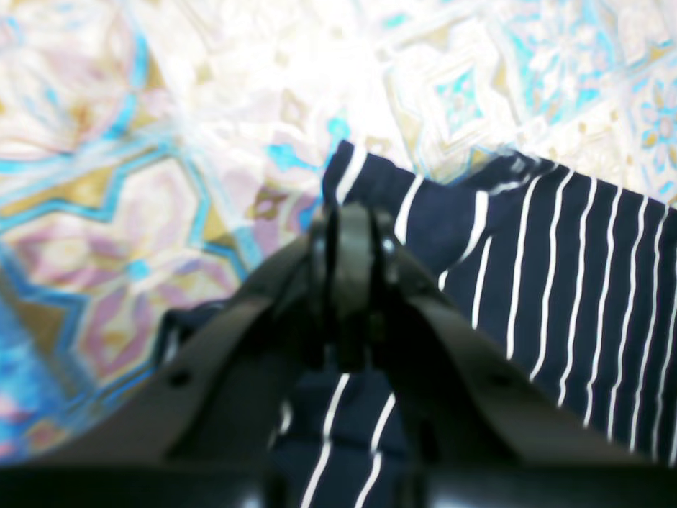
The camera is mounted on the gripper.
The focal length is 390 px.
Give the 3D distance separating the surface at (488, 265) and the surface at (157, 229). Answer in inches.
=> 7
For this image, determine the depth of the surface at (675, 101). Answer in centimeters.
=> 29
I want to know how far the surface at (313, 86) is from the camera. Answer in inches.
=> 7
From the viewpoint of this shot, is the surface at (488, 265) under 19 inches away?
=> Yes.
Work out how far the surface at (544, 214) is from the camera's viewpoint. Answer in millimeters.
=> 237
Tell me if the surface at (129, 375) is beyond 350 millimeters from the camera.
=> No.
